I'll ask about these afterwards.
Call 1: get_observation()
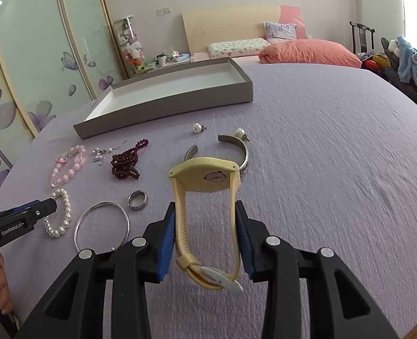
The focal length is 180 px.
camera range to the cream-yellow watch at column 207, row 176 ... 117 mm.
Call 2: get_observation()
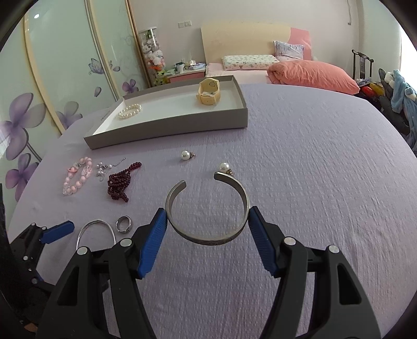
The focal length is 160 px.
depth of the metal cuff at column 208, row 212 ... 159 mm.
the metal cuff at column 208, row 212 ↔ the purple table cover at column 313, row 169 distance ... 140 mm.
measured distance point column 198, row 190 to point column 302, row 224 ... 118 mm.
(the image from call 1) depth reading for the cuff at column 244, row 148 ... 192 mm.
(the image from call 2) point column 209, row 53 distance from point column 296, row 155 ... 2106 mm.
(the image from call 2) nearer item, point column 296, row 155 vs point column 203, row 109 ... Point column 296, row 155.
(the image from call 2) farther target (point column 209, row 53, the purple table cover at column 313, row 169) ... Point column 209, row 53.
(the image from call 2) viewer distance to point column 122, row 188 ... 189 mm.
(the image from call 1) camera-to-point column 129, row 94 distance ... 406 mm.
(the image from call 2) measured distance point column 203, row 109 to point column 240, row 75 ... 1350 mm.
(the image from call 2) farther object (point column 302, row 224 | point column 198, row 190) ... Point column 198, row 190.
